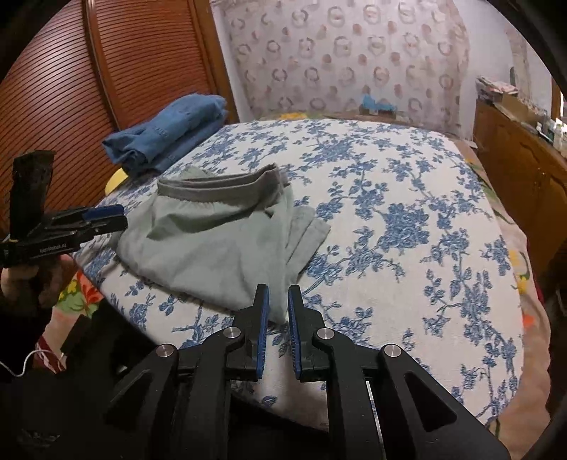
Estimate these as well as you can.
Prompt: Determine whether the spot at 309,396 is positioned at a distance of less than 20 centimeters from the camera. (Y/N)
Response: Y

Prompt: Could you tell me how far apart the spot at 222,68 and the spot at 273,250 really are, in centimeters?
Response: About 242.5 centimeters

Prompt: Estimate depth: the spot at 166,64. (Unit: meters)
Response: About 0.777 meters

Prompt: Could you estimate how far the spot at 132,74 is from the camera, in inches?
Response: About 24.7 inches

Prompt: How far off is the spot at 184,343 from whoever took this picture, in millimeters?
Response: About 137 millimeters

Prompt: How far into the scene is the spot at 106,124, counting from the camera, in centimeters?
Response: About 64.8 centimeters

